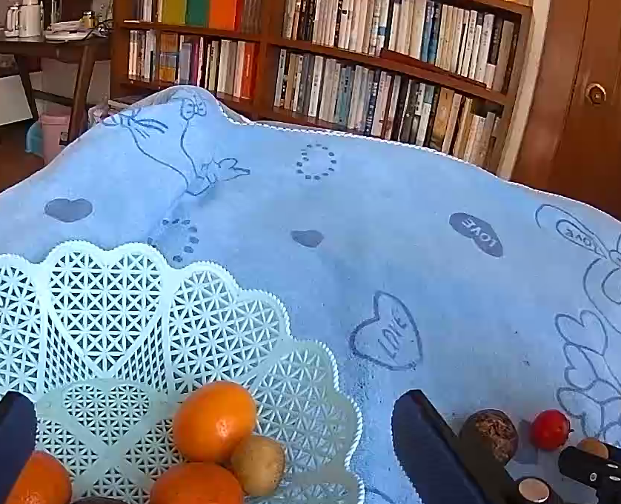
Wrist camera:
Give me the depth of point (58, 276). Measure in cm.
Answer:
Point (58, 276) sits about 22.6cm away.
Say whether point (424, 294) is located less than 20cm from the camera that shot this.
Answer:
no
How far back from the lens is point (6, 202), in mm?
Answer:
I'd say 279mm.
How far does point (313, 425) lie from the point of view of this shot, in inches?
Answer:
Looks like 8.2in.
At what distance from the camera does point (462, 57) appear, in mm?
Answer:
It's roughly 1194mm from the lens.
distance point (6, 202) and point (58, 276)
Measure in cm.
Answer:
I'd say 11.0cm.
